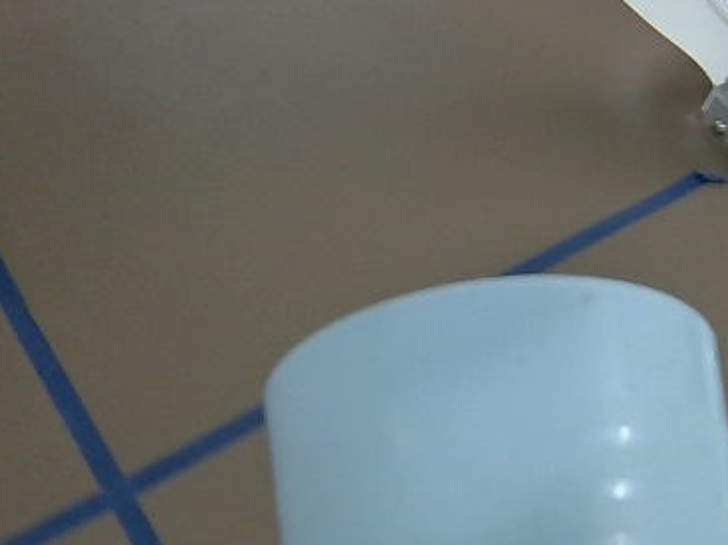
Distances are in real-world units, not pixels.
Query: what is distance between the spot at pixel (635, 498) and the spot at pixel (167, 111)
Result: 40.6 centimeters
Query: Distance between the spot at pixel (191, 139) and the spot at pixel (514, 510) please
Result: 38.8 centimeters
Query: Let me know the depth of the spot at pixel (76, 260).
Result: 43.7 centimeters
Query: the depth at the spot at pixel (147, 159)?
Result: 47.2 centimeters
